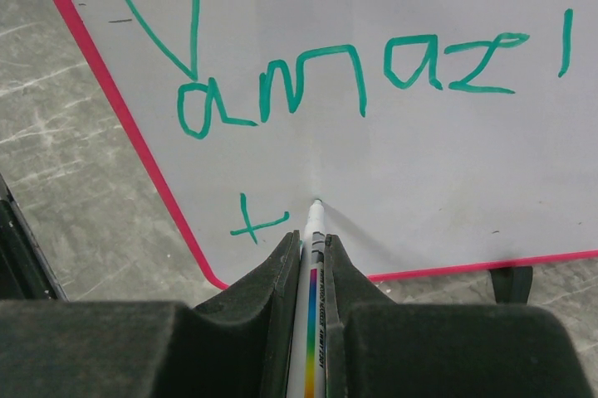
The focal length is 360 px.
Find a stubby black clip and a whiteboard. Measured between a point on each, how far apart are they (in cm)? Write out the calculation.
Stubby black clip: at (512, 282), depth ≈ 22.8 cm
Whiteboard: at (467, 165), depth ≈ 18.7 cm
Gap in the image plane ≈ 8.4 cm
Depth gap = 22.8 − 18.7 = 4.1 cm
Distance = √(gap in the image plane² + depth gap²) = √(8.4² + 4.1²) = 9.3 cm
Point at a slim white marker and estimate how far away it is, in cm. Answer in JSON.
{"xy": [311, 290], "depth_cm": 11.3}
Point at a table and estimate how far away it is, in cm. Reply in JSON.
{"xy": [51, 182], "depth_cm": 31.6}
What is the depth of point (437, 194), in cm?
19.9
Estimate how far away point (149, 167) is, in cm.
18.0
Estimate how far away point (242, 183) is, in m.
0.189
